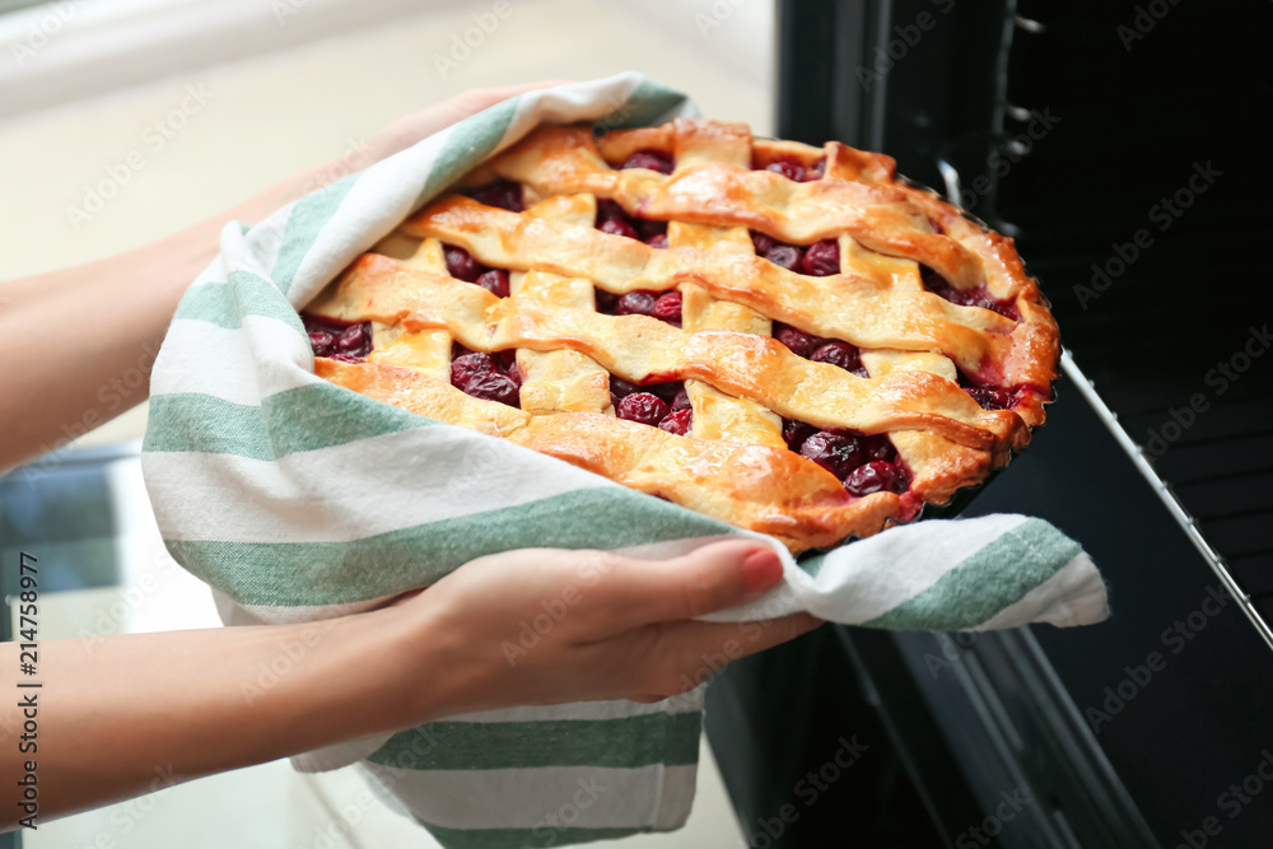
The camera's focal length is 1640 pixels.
Question: Measure the pie dish @ (709,323) for me, longest side. [millimetres] Use a full sentence.
Answer: At its longest, the pie dish @ (709,323) measures roughly 255 millimeters.

Question: How far does the camera sit from the pie dish @ (709,323) in millimetres? Use a full sentence.
Answer: The pie dish @ (709,323) appears at a camera distance of 577 millimeters.

